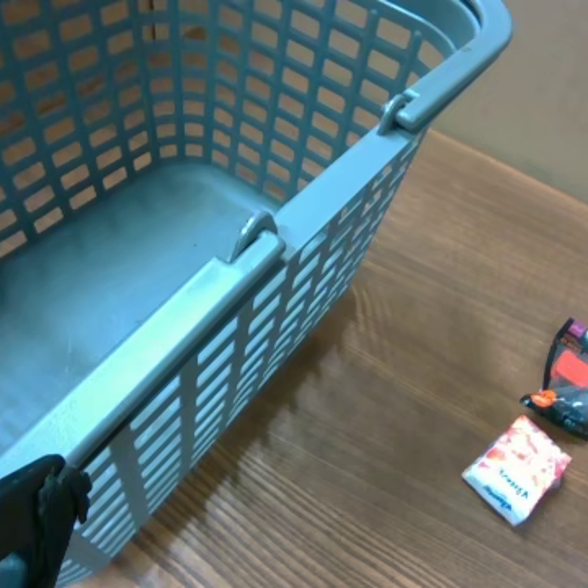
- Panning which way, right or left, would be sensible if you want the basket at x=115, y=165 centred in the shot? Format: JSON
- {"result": "left"}
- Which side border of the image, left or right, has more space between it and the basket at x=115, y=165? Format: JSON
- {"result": "right"}
